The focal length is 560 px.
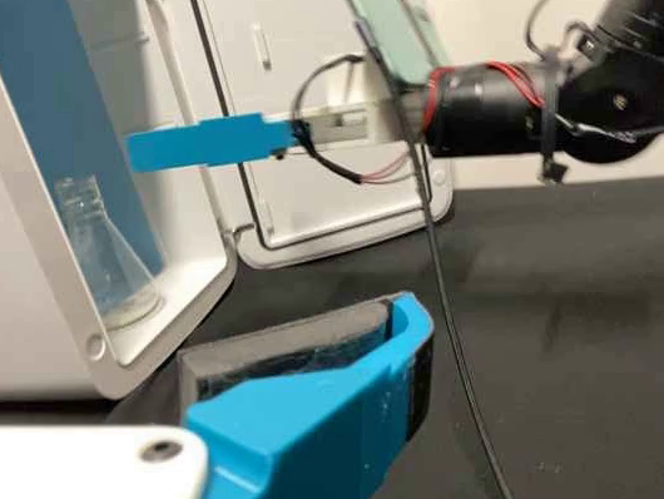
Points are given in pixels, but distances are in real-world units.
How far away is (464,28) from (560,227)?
0.28 meters

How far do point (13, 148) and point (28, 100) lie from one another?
14.6 cm

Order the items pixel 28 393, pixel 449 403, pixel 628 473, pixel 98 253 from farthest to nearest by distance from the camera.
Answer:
pixel 98 253 > pixel 28 393 > pixel 449 403 > pixel 628 473

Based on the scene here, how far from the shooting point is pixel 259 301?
57.6cm

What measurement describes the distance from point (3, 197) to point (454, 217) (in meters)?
0.48

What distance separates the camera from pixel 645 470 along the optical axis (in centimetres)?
28.8

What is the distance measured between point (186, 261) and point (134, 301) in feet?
0.28

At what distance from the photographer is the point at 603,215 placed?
23.49 inches

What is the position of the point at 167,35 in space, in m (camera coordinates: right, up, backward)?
(-0.164, 0.212, -0.563)

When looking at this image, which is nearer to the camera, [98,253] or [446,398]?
[446,398]

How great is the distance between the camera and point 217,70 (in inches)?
22.74

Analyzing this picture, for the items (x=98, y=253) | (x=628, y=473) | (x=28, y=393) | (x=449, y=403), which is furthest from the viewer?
(x=98, y=253)

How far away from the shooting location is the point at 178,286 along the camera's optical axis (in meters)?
0.59

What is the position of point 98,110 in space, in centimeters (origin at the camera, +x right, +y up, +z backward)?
(-23.5, 13.9, -57.0)

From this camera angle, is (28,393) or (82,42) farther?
(82,42)

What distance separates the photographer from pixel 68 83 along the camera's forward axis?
539 millimetres

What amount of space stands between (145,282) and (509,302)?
375 mm

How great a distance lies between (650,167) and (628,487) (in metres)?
0.50

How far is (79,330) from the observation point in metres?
0.41

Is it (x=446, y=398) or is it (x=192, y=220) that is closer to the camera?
(x=446, y=398)

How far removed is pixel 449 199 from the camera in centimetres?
67.1

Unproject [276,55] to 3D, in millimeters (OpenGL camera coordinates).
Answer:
(-58, 201, -587)

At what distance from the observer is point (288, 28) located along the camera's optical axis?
0.58 meters
